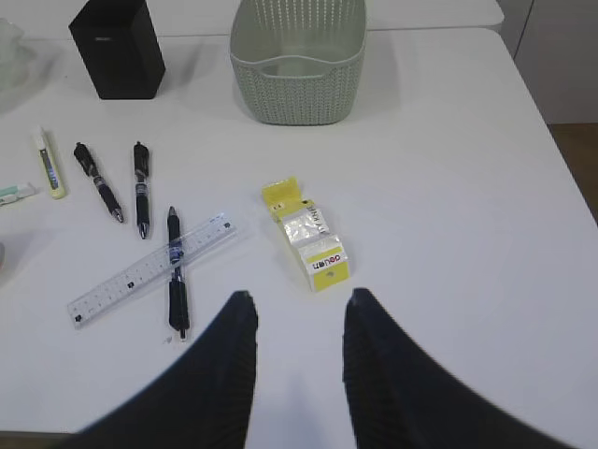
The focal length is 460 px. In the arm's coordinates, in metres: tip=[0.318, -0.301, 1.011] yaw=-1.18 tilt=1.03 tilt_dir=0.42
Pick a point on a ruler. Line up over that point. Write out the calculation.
Ruler: at (217, 229)
Where the gripper would land: (306, 445)
Error right in the image ≈ -0.080 m
Error up in the image ≈ 0.183 m
Image right, in the arm's axes = (cos(yaw), sin(yaw)) = (cos(-1.18), sin(-1.18)) = (0.381, -0.925)
Image up, in the arm's axes = (-sin(yaw), cos(yaw)) = (0.925, 0.381)
Move = error right × image right + error up × image up = -0.080 × (0.381, -0.925) + 0.183 × (0.925, 0.381) = (0.139, 0.144) m
Goal = tip + move = (0.318, -0.301) + (0.139, 0.144) = (0.457, -0.157) m
Length of the move = √(0.139² + 0.144²) = 0.200 m
Lined up before the move (within 0.02 m)? 0.200 ≥ 0.02, so no
